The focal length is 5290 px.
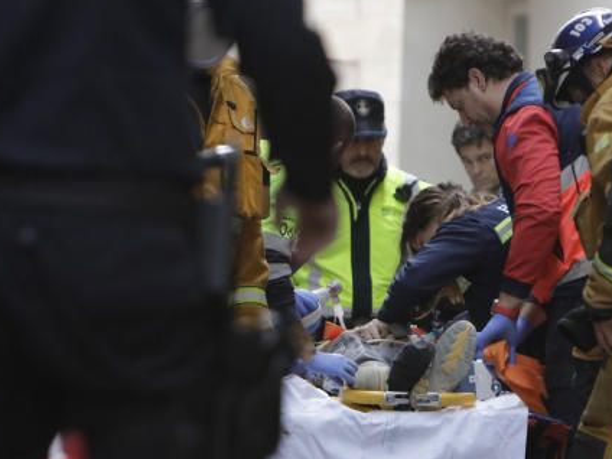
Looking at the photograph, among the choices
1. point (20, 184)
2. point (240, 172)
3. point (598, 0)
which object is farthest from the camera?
point (598, 0)

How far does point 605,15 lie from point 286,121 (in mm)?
8192

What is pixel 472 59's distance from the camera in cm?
1875

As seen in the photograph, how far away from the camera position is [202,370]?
26.5ft

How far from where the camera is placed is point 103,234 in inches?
311

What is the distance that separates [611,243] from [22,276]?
301 inches

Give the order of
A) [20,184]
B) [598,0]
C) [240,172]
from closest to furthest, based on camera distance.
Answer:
[20,184] < [240,172] < [598,0]

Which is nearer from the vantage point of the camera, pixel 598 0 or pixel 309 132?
pixel 309 132

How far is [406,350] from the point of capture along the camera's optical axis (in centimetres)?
1717

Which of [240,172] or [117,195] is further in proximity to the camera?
[240,172]

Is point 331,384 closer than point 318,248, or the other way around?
point 318,248

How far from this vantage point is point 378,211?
20.3 meters

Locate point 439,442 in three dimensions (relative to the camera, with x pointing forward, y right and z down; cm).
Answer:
(1702, 43, 69)

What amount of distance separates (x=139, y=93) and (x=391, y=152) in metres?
53.6

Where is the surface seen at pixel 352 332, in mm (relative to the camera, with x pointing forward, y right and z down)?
(18262, 162, 356)

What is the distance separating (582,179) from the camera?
18.0 m

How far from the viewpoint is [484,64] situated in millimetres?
18753

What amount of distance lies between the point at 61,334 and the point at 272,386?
0.49 meters

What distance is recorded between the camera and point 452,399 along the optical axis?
1724 centimetres

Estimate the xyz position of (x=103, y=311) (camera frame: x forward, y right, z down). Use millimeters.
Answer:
(7859, -301, 121)

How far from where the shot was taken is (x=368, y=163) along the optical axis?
65.3 ft

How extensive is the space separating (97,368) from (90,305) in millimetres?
112

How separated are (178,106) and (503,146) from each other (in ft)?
32.4
